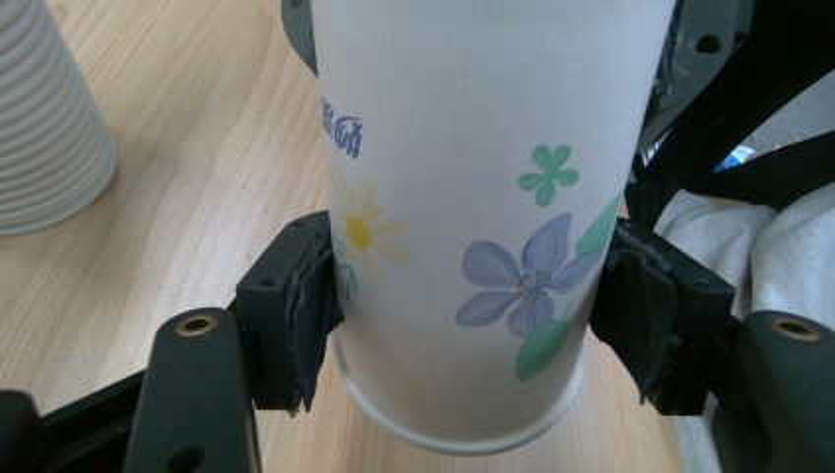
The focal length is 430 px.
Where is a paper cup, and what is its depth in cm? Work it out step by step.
Position in the image: (56, 140)
Edges: (58, 30), (58, 221)
Apparent size = 221 − 30 = 191 px
Real size ≈ 7.5 cm
Depth = focal length × real size ÷ apparent size = 430 × 7.5 ÷ 191 = 16.9 cm
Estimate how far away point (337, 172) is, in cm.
7.3
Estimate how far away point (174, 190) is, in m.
0.199
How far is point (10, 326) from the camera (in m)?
0.155
